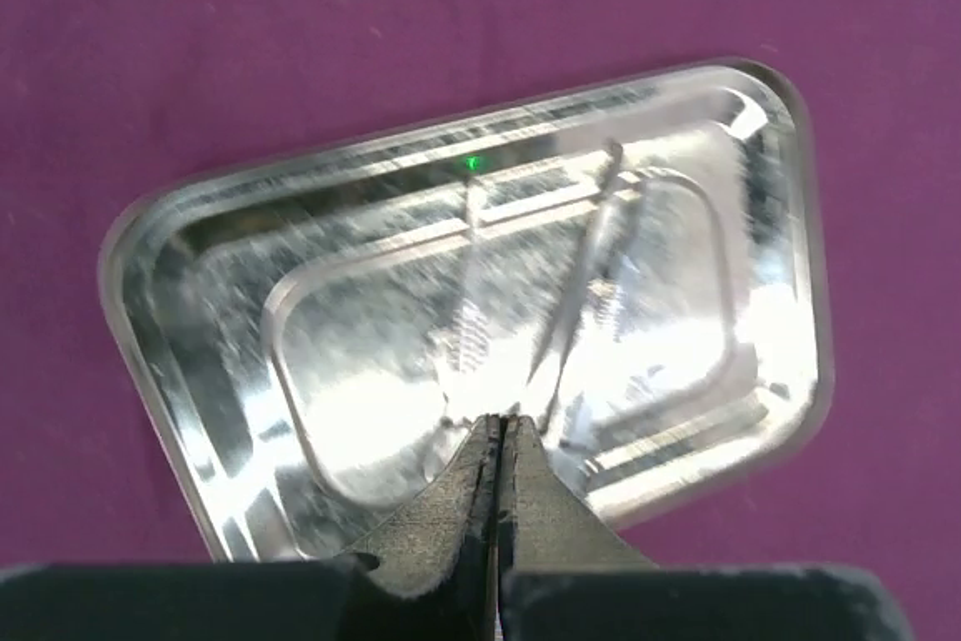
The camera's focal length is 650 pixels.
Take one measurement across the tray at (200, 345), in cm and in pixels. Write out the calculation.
Actual span ≈ 26.3 cm
Edges: (148, 414), (823, 256)
Span in pixels = √((823 - 148)² + (414 - 256)²) = 693 px
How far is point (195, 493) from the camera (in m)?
0.21
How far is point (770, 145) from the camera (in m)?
0.26
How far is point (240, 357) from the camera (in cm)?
21.1
